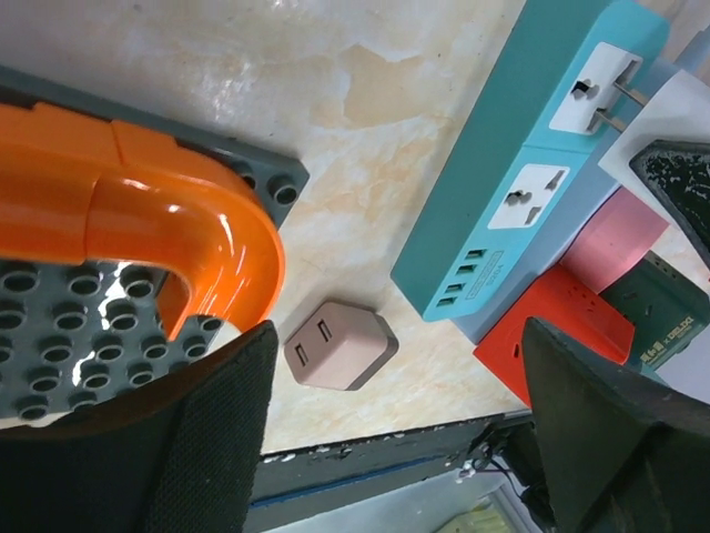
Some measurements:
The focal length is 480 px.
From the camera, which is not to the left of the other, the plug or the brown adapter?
the plug
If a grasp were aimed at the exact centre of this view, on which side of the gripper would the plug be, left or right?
right
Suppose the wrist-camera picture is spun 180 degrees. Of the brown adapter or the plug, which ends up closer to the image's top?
the brown adapter
